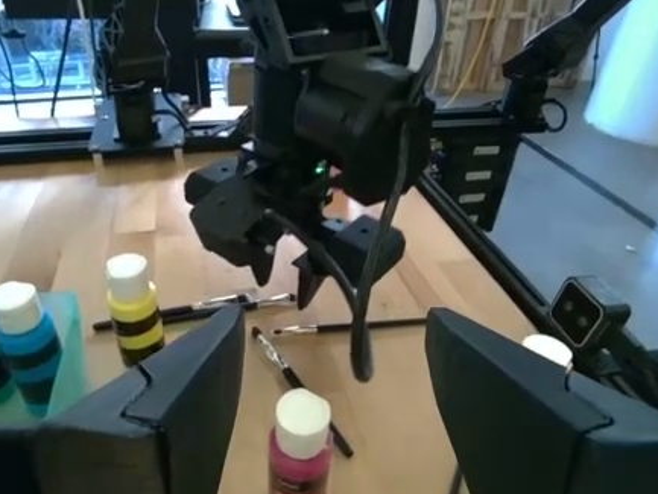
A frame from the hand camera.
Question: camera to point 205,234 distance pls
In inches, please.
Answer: about 13.0 in

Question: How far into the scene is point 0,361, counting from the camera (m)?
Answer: about 0.317 m

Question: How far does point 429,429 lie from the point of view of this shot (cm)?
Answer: about 35.4 cm

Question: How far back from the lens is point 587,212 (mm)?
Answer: about 2397 mm

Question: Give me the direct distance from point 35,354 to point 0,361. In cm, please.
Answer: about 4.4 cm

